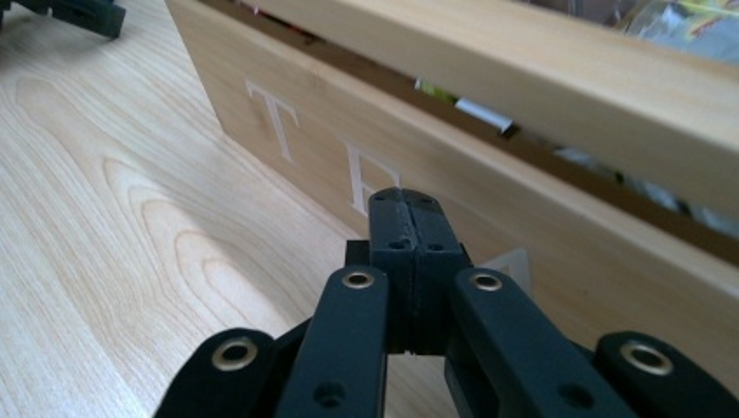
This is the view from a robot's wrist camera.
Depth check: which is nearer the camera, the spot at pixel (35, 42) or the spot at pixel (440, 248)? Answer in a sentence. From the camera's viewpoint, the closer of the spot at pixel (35, 42) and the spot at pixel (440, 248) is the spot at pixel (440, 248).
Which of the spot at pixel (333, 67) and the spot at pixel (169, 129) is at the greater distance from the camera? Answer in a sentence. Between the spot at pixel (333, 67) and the spot at pixel (169, 129), the more distant from the lens is the spot at pixel (169, 129).
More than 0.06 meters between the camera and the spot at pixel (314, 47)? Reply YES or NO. YES.
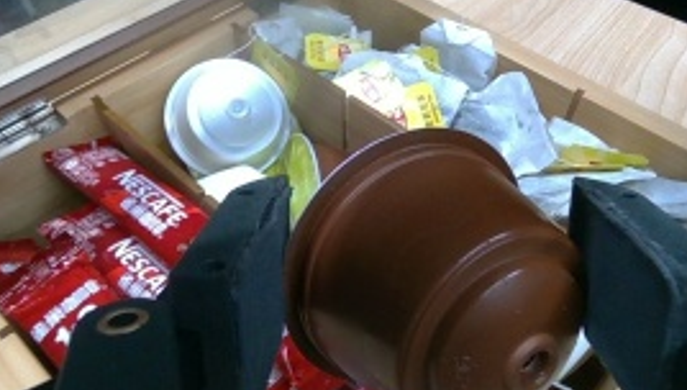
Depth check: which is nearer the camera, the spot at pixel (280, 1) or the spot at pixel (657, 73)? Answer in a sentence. From the camera's viewpoint, the closer of the spot at pixel (280, 1) and the spot at pixel (657, 73) is the spot at pixel (280, 1).
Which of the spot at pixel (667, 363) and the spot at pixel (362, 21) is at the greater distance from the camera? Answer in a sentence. Between the spot at pixel (667, 363) and the spot at pixel (362, 21), the more distant from the lens is the spot at pixel (362, 21).
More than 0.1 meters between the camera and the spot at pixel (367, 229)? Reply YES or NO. NO.
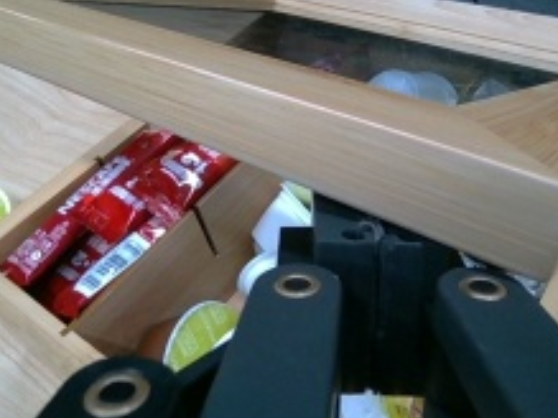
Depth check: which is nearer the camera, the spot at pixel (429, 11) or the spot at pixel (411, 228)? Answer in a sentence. From the camera's viewpoint, the closer of the spot at pixel (429, 11) and the spot at pixel (411, 228) is the spot at pixel (411, 228).
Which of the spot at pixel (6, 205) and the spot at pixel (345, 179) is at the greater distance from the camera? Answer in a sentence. Between the spot at pixel (6, 205) and the spot at pixel (345, 179), the more distant from the lens is the spot at pixel (6, 205).
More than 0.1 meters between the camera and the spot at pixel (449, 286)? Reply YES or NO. NO.
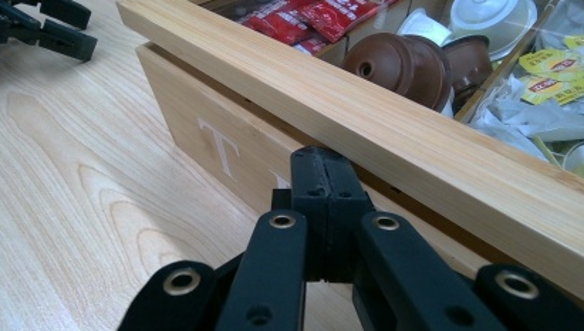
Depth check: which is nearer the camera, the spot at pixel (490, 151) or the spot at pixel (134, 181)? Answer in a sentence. From the camera's viewpoint, the closer of the spot at pixel (490, 151) and the spot at pixel (134, 181) is the spot at pixel (490, 151).
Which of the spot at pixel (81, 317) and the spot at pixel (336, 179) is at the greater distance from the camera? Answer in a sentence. Between the spot at pixel (81, 317) and the spot at pixel (336, 179), the more distant from the lens is the spot at pixel (81, 317).
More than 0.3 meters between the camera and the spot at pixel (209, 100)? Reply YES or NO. NO.
